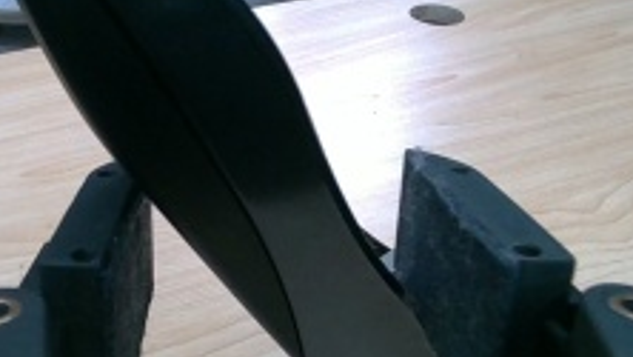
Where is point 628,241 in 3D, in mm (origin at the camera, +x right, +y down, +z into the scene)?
(164, 33, 361)

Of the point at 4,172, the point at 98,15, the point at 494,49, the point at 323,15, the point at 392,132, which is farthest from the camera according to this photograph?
the point at 323,15

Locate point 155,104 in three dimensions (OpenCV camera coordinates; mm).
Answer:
(-19, -9, 69)

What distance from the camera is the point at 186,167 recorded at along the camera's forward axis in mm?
75

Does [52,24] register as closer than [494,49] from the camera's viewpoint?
Yes

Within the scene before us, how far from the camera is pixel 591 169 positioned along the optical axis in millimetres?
412

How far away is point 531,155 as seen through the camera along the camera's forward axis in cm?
41.9

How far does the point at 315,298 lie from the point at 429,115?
37.3cm

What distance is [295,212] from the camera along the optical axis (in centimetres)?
8.2

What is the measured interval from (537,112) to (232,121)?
42.4 cm

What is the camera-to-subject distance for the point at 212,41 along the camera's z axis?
2.69 inches

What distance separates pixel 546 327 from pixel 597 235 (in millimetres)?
309

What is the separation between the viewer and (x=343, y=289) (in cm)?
9.3

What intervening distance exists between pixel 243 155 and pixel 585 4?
639 mm

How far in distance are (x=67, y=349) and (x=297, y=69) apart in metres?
0.439

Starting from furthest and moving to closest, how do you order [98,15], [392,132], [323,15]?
[323,15] > [392,132] > [98,15]

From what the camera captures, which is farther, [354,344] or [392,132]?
[392,132]

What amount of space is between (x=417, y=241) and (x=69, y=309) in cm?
5.6

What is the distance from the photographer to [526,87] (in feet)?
1.616

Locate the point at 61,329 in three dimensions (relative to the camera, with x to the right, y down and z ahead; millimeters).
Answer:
(-30, 18, 69)

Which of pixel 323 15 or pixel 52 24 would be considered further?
pixel 323 15

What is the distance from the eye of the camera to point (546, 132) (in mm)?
443

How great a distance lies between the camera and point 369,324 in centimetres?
9.9
